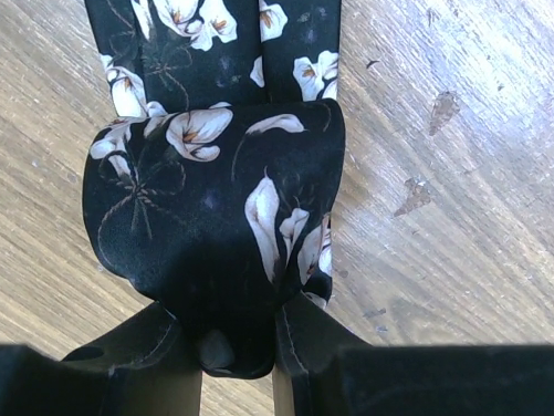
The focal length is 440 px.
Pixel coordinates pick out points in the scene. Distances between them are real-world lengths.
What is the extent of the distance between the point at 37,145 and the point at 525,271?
172 mm

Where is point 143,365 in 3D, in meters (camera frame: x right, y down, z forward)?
(-0.020, 0.024, 0.064)

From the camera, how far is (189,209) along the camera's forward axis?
8.7 centimetres

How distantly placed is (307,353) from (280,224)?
2.7 cm

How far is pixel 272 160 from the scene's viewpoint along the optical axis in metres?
0.088

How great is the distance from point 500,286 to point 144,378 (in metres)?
0.134

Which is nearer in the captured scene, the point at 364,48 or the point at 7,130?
the point at 364,48

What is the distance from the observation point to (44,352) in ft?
0.648

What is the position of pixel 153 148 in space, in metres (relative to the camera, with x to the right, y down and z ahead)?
(-0.026, -0.012, 0.091)

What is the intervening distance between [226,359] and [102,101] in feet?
0.288

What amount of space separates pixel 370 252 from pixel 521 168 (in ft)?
0.173

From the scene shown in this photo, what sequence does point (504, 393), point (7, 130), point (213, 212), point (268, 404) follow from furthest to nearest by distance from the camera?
point (268, 404)
point (7, 130)
point (213, 212)
point (504, 393)

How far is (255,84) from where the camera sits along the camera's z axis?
0.117 m

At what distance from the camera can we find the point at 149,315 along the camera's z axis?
0.095 metres

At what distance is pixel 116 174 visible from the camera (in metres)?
0.090

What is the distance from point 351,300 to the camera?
0.164 metres

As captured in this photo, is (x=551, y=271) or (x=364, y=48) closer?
(x=364, y=48)

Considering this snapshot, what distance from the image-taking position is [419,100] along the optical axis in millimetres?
125

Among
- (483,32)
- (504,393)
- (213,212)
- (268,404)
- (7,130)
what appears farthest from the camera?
(268,404)

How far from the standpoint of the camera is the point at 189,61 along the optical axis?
0.114m

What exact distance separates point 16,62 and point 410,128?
0.400 feet

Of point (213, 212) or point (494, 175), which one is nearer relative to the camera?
point (213, 212)

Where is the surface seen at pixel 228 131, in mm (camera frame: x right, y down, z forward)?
(-10, -16, 91)
